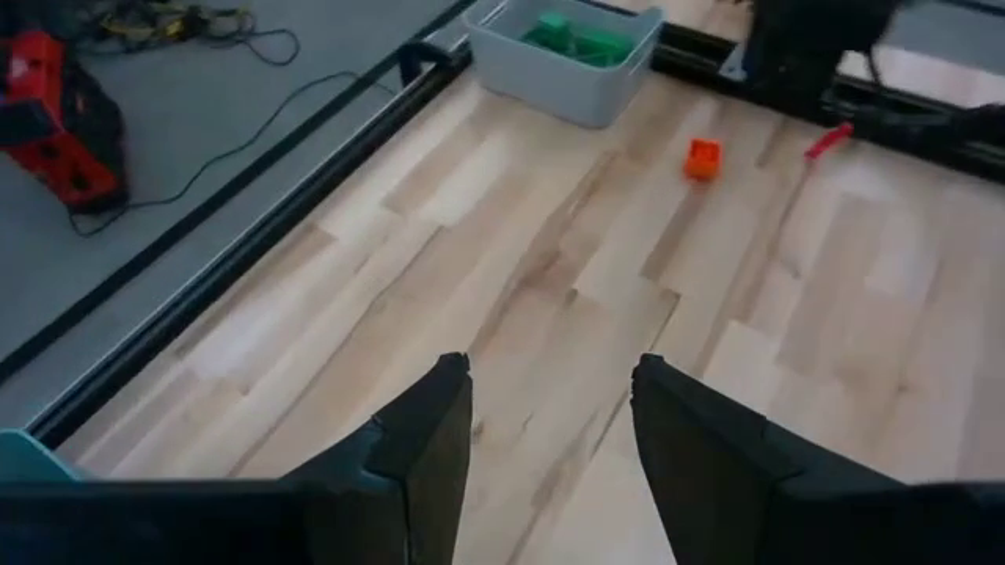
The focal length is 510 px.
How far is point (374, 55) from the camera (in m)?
2.084
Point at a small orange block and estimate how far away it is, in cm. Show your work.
Location: (707, 151)
Edge pixels: (699, 179), (707, 140)
Size in pixels = sqrt((707 - 699)^2 + (179 - 140)^2) = 40 px
Physical size: about 4.1 cm
Distance = focal length * physical size / size in pixels = 510 * 4.1 / 40 = 52.3 cm
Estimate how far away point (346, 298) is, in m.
0.465
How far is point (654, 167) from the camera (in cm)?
53.4
